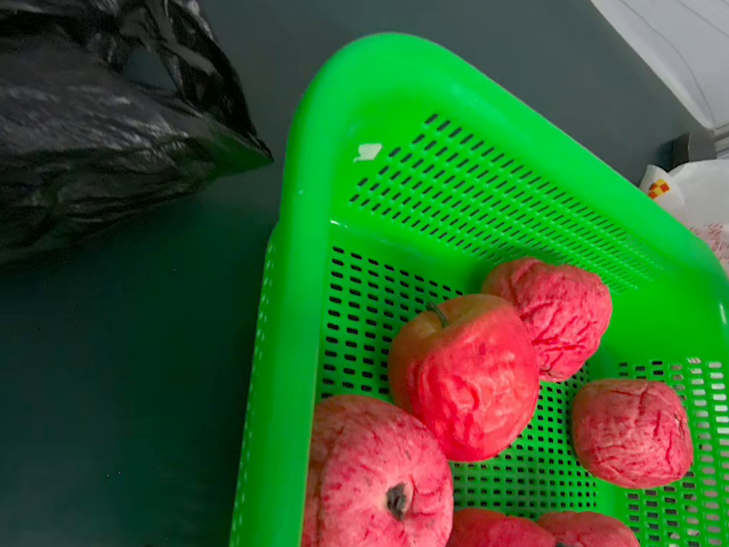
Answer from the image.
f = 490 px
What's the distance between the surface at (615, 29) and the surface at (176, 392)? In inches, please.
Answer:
approx 24.2 in
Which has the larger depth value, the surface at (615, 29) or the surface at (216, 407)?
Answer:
That would be the surface at (615, 29).
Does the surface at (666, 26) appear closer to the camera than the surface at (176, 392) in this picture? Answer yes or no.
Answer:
No
